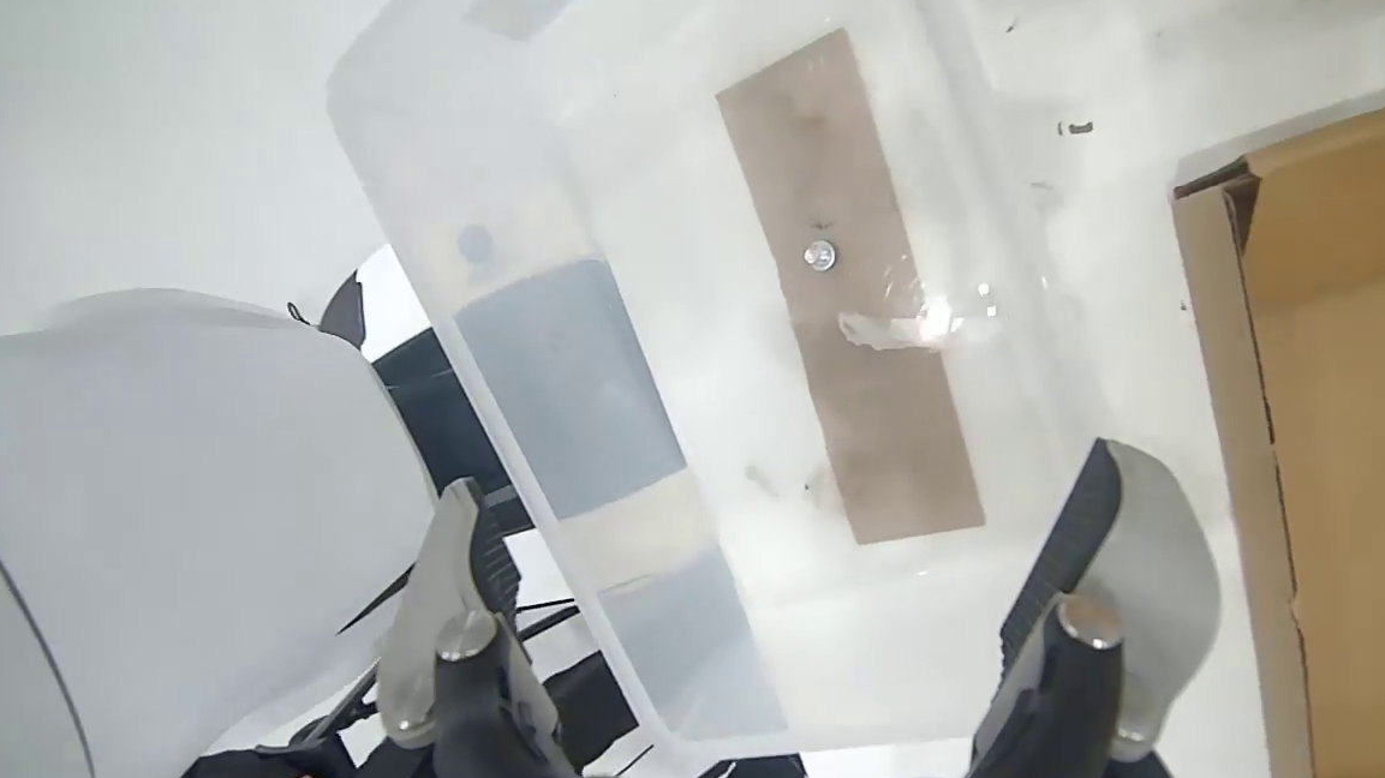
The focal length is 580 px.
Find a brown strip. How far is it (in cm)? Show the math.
Pixel: (864, 418)
Edge pixels: (781, 60), (924, 534)
Size in pixels = √((924 − 781)² + (534 − 60)²) = 495 px
Physical size ≈ 21.6 cm
Distance from the camera = focal length × physical size / size in pixels = 580 × 21.6 / 495 = 25.3 cm
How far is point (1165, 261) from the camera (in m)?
0.209
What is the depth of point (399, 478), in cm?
32.8
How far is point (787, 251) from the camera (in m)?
0.254
